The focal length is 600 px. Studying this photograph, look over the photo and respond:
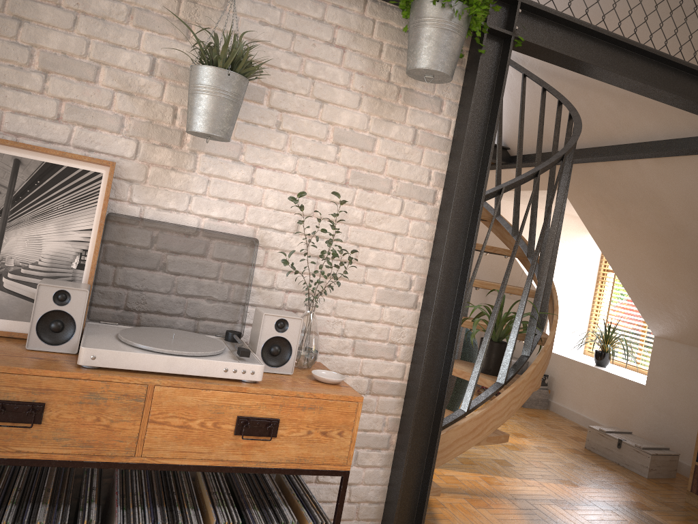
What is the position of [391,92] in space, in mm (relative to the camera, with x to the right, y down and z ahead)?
(165, -555, 2333)

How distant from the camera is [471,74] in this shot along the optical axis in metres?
2.39

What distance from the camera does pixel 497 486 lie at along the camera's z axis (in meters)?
4.03

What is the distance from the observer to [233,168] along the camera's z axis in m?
2.13

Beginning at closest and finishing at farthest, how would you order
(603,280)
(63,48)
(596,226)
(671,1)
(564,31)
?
(63,48)
(564,31)
(671,1)
(596,226)
(603,280)

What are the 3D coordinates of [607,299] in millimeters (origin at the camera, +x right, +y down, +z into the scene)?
(3040, 746, 7098)

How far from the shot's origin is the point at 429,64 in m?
2.11

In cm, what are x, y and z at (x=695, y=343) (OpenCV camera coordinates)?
(298, 92, 520)

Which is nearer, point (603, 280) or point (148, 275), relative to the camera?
point (148, 275)

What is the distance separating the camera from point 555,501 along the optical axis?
13.0 ft

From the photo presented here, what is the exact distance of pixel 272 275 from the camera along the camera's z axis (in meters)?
2.21

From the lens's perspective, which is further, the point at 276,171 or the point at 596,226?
the point at 596,226

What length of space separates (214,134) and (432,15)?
0.87 metres

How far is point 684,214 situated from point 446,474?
244cm

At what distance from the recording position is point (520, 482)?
4206 millimetres

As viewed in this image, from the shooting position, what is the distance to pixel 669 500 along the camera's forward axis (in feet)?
14.5

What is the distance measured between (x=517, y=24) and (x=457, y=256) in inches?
38.7

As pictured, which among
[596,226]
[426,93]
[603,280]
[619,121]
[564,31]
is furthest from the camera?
[603,280]

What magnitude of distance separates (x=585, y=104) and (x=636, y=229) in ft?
3.86

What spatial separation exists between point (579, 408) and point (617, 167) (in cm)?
301

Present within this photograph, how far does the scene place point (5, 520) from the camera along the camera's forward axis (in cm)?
155

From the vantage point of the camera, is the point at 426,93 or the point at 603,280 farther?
the point at 603,280

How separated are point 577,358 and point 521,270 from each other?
1130 millimetres
